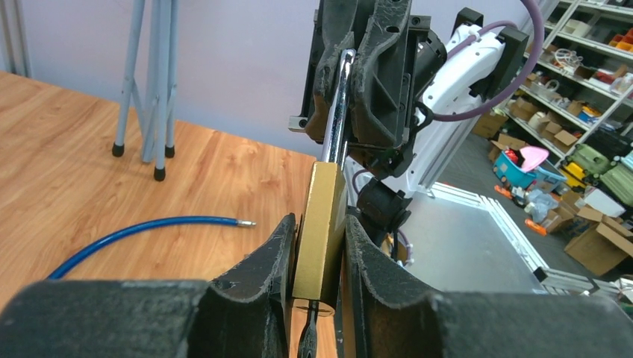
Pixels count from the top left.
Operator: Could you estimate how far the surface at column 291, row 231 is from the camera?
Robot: Somewhere near 11.9 cm.
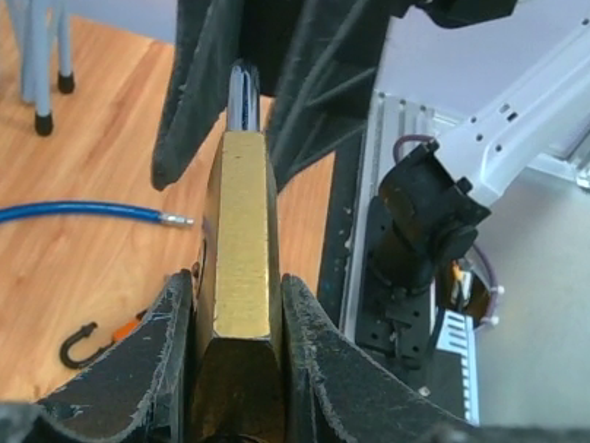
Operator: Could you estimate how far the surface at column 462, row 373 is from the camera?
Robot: Somewhere near 60.0 cm.
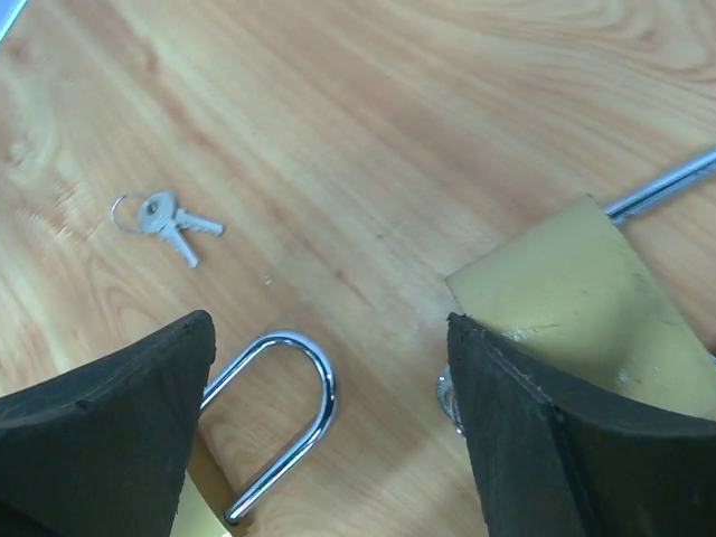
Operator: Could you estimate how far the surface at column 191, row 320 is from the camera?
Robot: Somewhere near 13.2 cm.
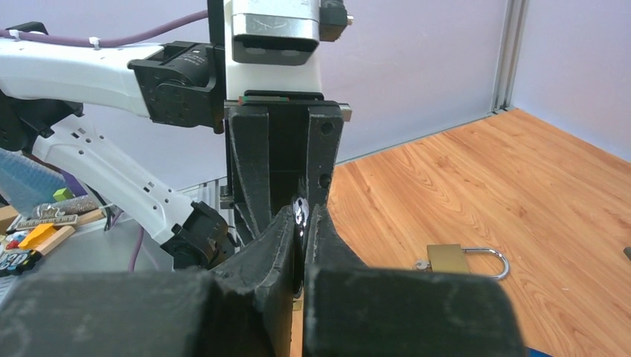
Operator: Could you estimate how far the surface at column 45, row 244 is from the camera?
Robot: Somewhere near 69.1 cm.
